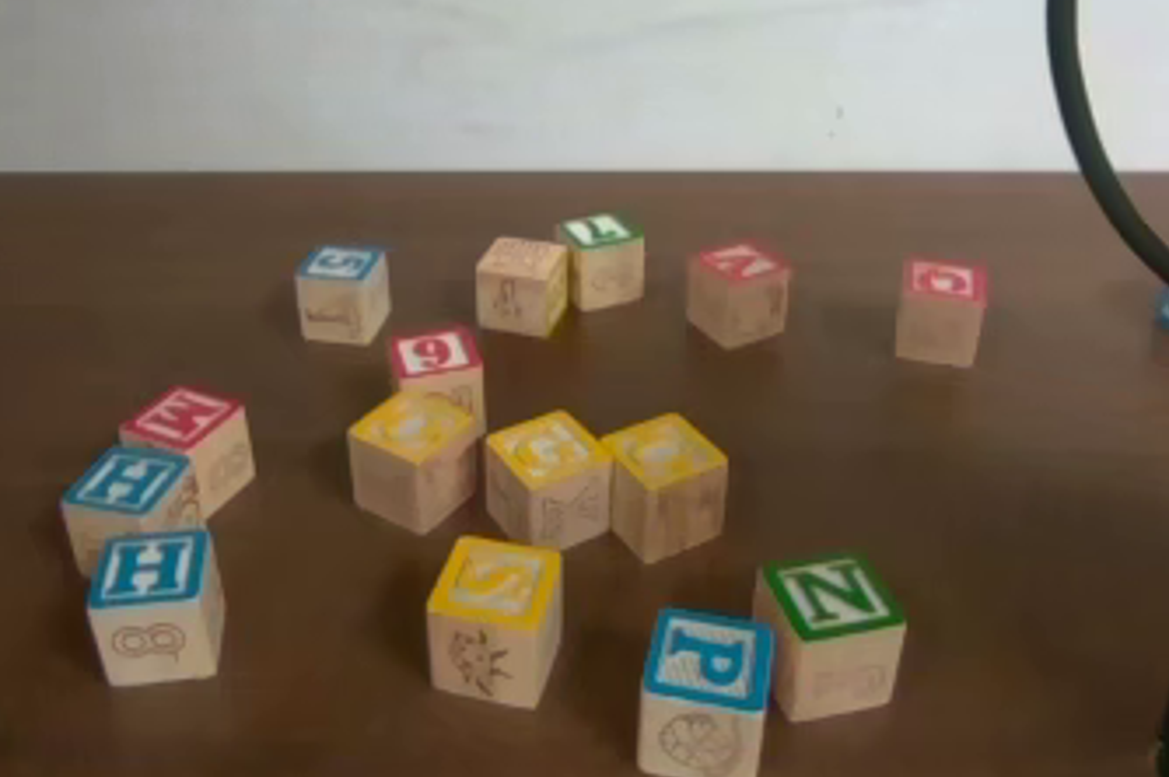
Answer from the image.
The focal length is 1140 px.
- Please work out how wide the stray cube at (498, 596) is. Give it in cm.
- roughly 3.5 centimeters
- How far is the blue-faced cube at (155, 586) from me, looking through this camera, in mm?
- roughly 306 millimeters
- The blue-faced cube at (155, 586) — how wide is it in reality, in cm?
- roughly 3.4 centimeters
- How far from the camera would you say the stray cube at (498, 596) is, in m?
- roughly 0.302 meters
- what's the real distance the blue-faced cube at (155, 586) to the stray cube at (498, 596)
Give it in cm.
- roughly 9.3 centimeters
